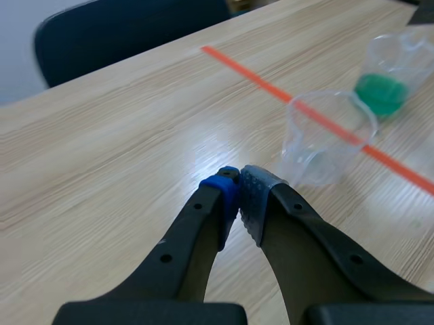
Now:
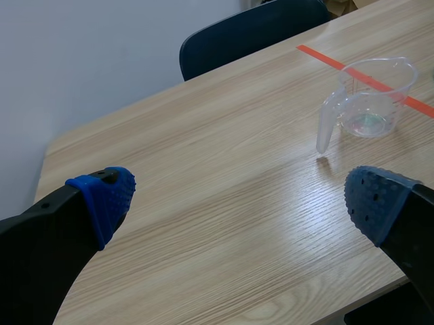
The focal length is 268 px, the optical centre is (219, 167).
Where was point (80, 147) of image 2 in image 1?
out of view
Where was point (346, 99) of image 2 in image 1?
[307, 151]
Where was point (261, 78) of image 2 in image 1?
[164, 90]
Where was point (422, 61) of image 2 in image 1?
[337, 81]
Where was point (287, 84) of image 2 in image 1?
[202, 102]
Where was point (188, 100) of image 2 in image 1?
[57, 124]
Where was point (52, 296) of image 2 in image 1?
on the gripper
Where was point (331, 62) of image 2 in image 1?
[248, 74]
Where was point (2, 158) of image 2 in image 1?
out of view
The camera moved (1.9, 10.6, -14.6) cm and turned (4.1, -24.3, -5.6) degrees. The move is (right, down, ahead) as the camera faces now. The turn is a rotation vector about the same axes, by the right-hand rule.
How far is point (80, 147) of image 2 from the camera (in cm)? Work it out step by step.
Match in image 1: out of view, so can't triangulate
Depth by eye ≈ 59.9 cm
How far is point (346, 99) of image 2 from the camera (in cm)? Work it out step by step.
Match in image 1: (307, 151)
Lens distortion: small
With the camera's turn undone = (307, 151) rotated by (-4.1, 24.3, 5.6) degrees = (465, 187)
Parallax in x = 465 − 346 = 119 px
Pixels from centre = 465 − 219 = 246 px
Depth = (focal length × move right − pixels from centre × move ahead) ÷ parallax = (268 × 1.9 − 246 × (-14.6)) ÷ 119 = (509.2 − (-3591.6)) ÷ 119 = 4100.8 ÷ 119 = 34.5 cm
